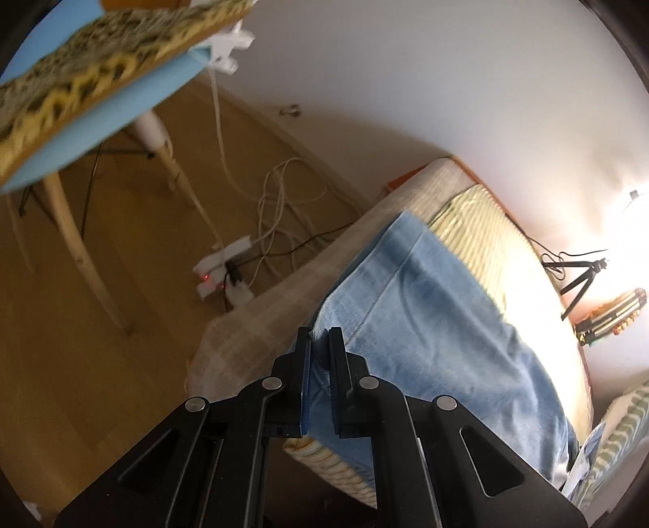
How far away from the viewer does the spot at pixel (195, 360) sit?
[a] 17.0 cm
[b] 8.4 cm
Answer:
[a]
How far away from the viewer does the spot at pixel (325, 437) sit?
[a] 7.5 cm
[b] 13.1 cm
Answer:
[b]
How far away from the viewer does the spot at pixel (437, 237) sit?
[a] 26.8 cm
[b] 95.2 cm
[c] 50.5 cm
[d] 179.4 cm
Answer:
[a]
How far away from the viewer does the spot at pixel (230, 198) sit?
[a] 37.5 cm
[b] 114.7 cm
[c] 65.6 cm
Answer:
[c]
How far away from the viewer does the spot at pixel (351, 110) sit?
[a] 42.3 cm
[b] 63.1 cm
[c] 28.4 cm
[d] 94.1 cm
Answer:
[b]
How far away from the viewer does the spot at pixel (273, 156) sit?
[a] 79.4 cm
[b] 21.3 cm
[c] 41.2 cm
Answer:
[a]
